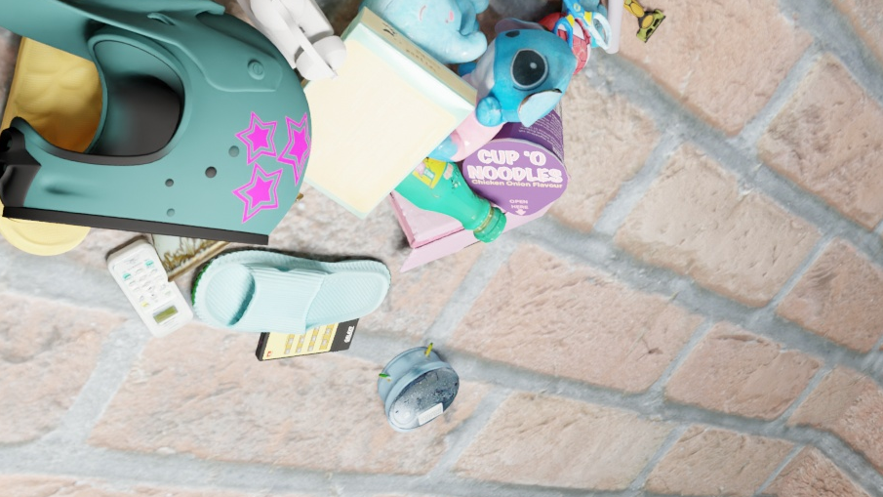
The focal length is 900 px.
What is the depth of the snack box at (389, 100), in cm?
91.0
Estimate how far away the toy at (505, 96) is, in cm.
96.4
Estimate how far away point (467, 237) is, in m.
1.093
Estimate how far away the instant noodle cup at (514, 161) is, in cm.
107.2
